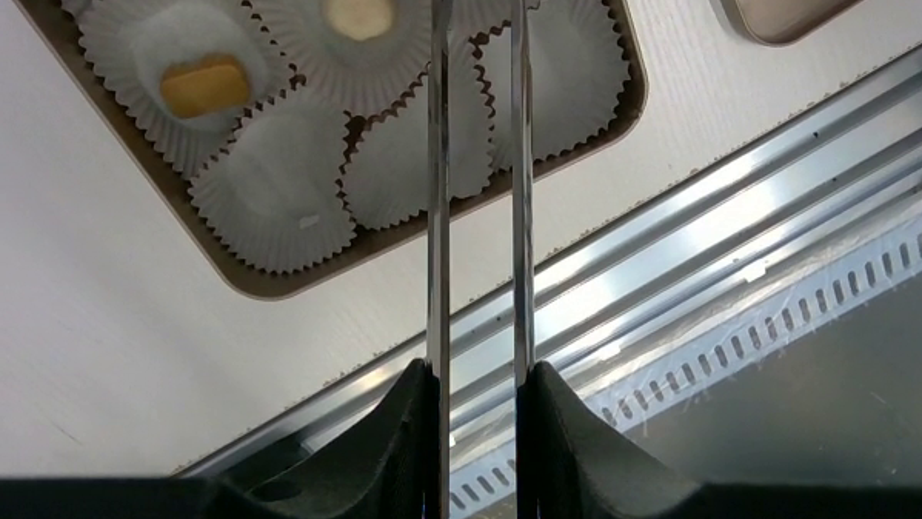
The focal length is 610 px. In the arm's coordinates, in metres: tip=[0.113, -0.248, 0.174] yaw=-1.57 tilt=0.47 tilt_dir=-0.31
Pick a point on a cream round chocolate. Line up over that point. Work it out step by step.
Cream round chocolate: pixel (357, 0)
Spot straight below the gripper: (429, 205)
Gap right in the picture ≈ -0.027 m
Gap up in the picture ≈ 0.089 m
Picture right, in the arm's axes = (cos(yaw), sin(yaw)) = (cos(-1.57), sin(-1.57)) = (0.001, -1.000)
Picture up, in the arm's axes = (-sin(yaw), cos(yaw)) = (1.000, 0.001)
Move = gap right × picture right + gap up × picture up = -0.027 × (0.001, -1.000) + 0.089 × (1.000, 0.001) = (0.089, 0.027) m
Target = tip + move = (0.113, -0.248) + (0.089, 0.027) = (0.202, -0.221) m
Length of the move = √(0.089² + 0.027²) = 0.093 m
Already lined up (within 0.02 m)? 0.093 ≥ 0.02, so no
